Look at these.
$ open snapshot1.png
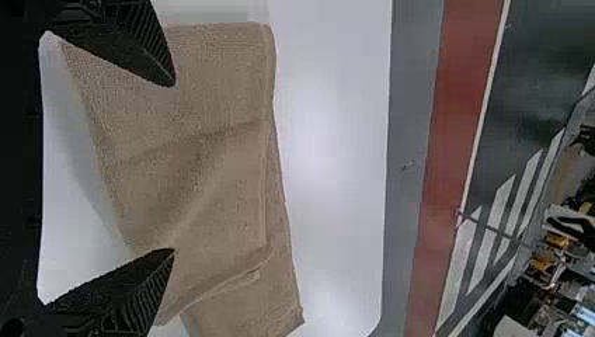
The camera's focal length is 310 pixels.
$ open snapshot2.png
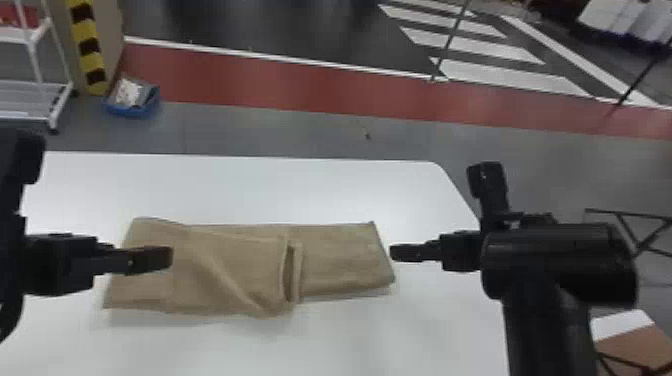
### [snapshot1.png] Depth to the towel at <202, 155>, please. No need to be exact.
295 millimetres

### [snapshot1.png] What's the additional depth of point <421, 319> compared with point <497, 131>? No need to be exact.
570 millimetres

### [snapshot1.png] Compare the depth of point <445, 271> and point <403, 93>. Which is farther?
point <445, 271>

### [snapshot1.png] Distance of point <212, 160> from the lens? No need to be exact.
301 millimetres

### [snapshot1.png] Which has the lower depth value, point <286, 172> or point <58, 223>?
point <58, 223>

